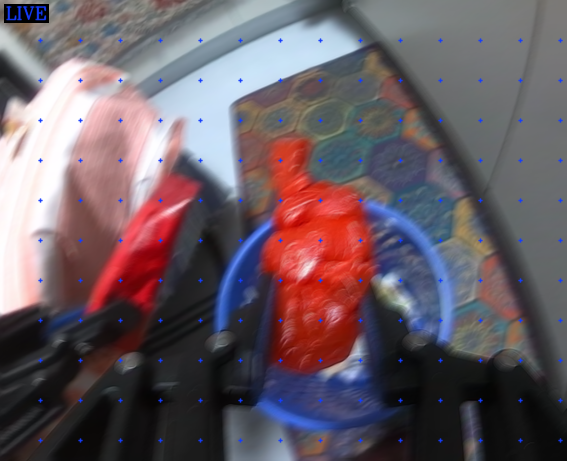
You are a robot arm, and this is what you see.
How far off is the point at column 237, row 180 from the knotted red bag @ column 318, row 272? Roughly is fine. 26 inches
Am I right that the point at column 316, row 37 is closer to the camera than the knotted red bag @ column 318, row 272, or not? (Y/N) N
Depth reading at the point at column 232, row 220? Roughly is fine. 28 inches
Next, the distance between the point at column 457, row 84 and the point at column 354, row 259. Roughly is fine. 16 inches
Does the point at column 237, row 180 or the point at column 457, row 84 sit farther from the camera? the point at column 237, row 180
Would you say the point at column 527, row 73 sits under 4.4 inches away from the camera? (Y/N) N
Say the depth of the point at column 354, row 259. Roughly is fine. 5 inches
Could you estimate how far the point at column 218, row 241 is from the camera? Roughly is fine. 27 inches
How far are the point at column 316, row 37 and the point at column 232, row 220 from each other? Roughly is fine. 26 inches
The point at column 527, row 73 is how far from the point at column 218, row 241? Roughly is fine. 26 inches
